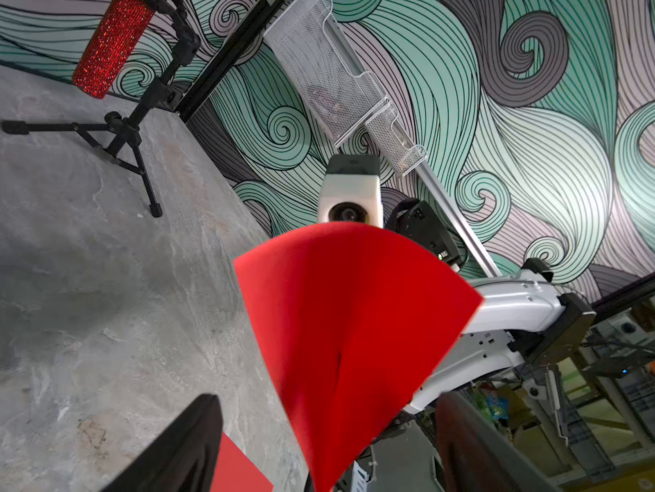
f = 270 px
The distance from the camera to the surface at (363,439) comes out to 0.104 m.
The photo places the surface at (391,221) at a depth of 0.267 m.
Taking the surface at (493,339) as the reference, the surface at (400,464) is farther away by 0.208 m.
